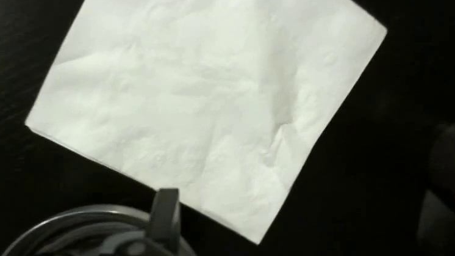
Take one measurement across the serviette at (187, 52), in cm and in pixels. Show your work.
Actual size ~ 16.7 cm
Edges: (84, 1), (328, 123)
Size in pixels = sqrt((328 - 84)**2 + (123 - 1)**2) = 273 px
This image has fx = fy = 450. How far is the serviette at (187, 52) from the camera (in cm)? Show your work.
Distance from the camera = focal length * actual size / size in pixels = 450 * 16.7 / 273 = 27.5 cm
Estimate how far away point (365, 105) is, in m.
0.290
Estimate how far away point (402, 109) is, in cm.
29.3
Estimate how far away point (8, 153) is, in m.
0.278
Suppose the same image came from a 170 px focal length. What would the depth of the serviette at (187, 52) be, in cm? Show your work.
Distance from the camera = focal length * actual size / size in pixels = 170 * 16.7 / 273 = 10.4 cm
